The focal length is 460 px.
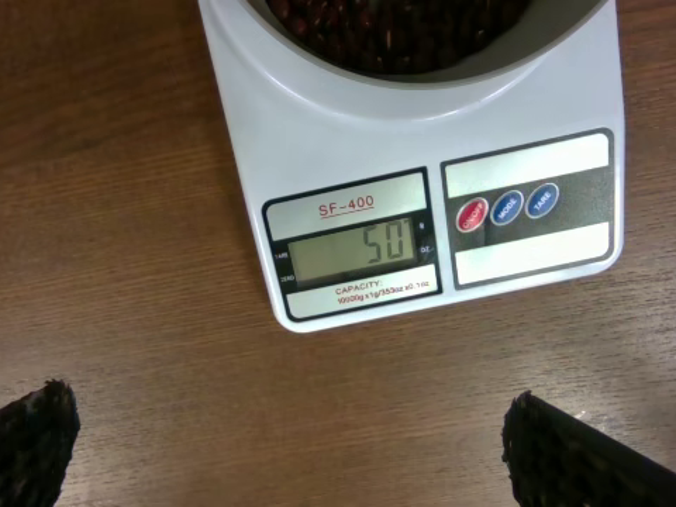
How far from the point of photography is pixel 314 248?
19.3cm

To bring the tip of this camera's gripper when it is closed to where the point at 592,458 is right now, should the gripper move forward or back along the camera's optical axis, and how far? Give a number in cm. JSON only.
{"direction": "back", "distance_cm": 1.9}

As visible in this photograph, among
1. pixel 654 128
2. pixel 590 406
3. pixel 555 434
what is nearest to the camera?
pixel 555 434

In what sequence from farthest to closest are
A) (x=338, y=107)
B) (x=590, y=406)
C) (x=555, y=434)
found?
(x=590, y=406)
(x=338, y=107)
(x=555, y=434)

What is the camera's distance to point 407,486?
23.7cm

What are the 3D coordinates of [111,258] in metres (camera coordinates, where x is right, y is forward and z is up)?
(-0.107, 0.207, -0.002)

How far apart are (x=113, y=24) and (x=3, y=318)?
0.487ft

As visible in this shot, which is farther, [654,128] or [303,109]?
[654,128]

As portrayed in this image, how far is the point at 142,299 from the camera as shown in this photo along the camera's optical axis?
21.2 centimetres

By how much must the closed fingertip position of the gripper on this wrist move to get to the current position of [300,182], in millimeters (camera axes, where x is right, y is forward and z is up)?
(-6, 89, 63)

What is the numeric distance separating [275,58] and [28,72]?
116 millimetres

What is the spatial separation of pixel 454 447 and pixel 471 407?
2.3 cm

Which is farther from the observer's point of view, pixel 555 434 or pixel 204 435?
pixel 204 435

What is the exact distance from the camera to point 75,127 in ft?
0.64

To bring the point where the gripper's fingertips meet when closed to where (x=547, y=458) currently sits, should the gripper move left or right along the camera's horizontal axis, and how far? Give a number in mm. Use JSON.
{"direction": "right", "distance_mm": 48}

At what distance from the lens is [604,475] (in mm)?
73

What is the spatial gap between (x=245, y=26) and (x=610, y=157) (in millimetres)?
151

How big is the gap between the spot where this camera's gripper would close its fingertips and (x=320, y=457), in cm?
15.3

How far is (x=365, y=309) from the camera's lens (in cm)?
20.2

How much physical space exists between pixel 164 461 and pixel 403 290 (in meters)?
0.15

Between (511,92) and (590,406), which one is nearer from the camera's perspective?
(511,92)

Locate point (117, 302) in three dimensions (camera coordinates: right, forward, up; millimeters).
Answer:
(-106, 211, -23)

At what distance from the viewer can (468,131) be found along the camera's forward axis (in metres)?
0.18

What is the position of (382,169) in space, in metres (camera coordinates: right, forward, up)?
(0.017, 0.186, 0.034)

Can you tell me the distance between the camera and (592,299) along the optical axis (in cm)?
22.4

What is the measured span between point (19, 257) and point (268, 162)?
0.13 meters

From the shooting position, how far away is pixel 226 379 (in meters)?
0.22
